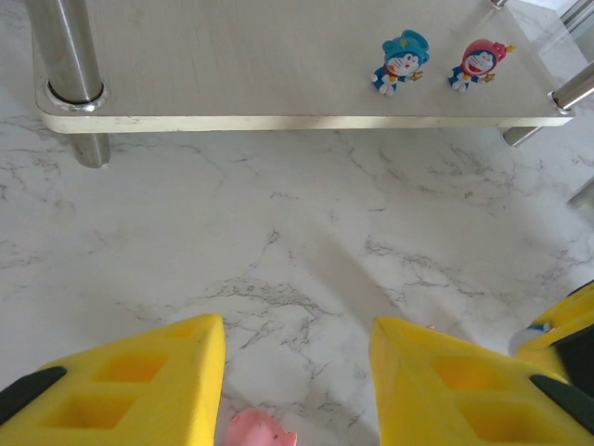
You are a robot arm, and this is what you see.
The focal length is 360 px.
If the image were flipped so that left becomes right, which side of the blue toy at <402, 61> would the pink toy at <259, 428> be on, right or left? right
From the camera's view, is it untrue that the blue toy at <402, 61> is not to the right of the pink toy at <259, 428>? yes
